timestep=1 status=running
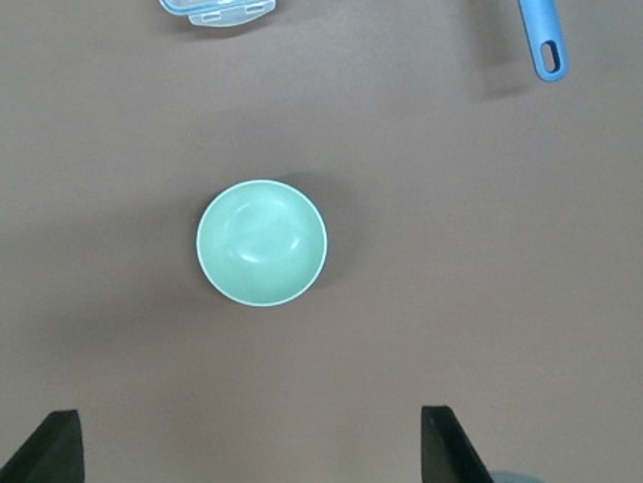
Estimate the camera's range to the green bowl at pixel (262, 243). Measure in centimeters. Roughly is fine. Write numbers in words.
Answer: sixty-three centimetres
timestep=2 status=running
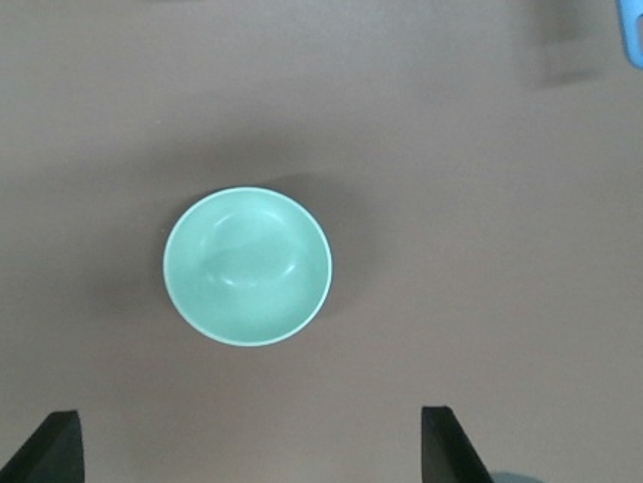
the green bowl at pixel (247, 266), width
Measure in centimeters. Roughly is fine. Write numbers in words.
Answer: fourteen centimetres
